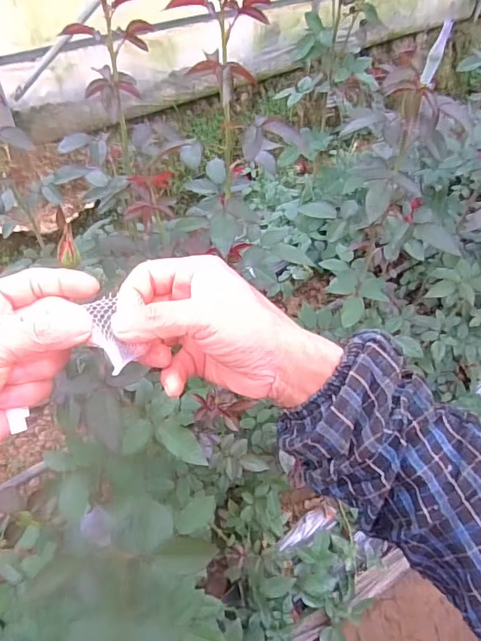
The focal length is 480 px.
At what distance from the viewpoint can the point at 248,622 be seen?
0.92 metres

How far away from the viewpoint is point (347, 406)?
0.841 feet

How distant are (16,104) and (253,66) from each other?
99.9cm

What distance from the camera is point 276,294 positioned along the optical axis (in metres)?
1.33

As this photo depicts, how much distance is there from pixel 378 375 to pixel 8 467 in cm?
99.8

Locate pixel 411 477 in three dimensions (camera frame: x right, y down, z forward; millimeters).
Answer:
(96, 88, 271)

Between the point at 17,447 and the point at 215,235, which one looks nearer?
the point at 215,235

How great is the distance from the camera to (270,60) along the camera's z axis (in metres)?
2.11

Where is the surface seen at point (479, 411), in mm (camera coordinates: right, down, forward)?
(596, 228, 1198)

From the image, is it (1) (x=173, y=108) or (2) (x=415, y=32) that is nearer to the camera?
(1) (x=173, y=108)

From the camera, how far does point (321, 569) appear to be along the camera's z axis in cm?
96.3

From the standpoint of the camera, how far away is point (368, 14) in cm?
92.0

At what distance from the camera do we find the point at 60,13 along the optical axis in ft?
5.19

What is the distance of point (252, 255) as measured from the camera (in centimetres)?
64.3

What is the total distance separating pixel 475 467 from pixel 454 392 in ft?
3.29

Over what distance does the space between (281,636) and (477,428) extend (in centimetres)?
85.6

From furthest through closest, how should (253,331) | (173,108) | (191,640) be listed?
1. (173,108)
2. (191,640)
3. (253,331)

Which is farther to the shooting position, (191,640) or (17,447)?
(17,447)

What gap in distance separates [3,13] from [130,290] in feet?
5.42

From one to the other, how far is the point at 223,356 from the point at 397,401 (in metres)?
0.10

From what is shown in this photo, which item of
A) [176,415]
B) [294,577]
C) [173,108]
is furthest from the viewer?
[173,108]

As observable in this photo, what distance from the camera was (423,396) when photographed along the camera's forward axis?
10.70 inches

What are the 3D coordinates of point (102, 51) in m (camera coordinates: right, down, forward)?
(-0.483, -0.943, 1.686)
